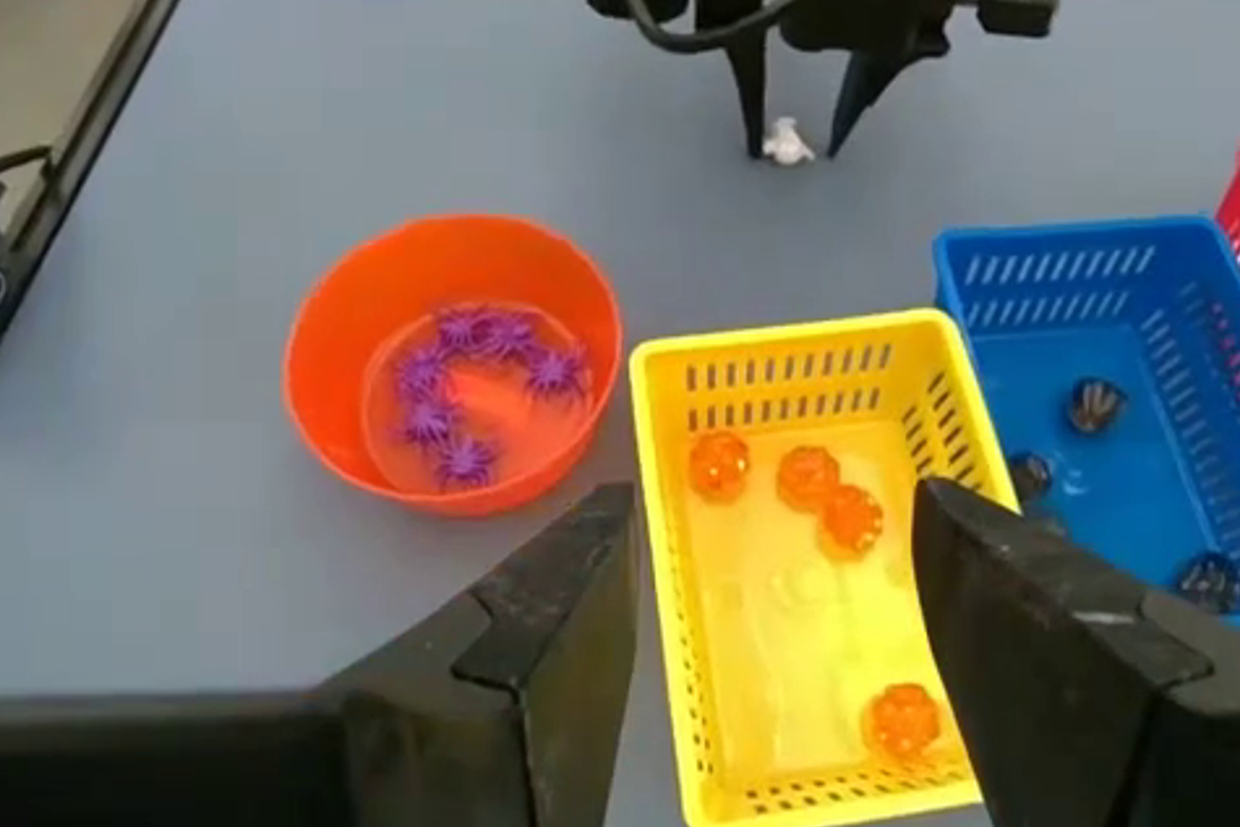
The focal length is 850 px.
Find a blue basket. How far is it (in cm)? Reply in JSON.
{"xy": [1118, 301], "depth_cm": 34.7}
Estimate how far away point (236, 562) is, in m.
0.306
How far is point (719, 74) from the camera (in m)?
0.432
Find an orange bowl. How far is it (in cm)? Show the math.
Position in the image: (455, 259)
Endpoints: (302, 308), (604, 408)
Size in pixels = √((604 − 302)² + (408 − 308)²) = 318 px
Physical size ≈ 11.6 cm
Depth = focal length × physical size ÷ size in pixels = 850 × 11.6 ÷ 318 = 31.0 cm
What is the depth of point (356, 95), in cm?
42.1
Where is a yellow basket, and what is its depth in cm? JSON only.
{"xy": [792, 627], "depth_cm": 29.5}
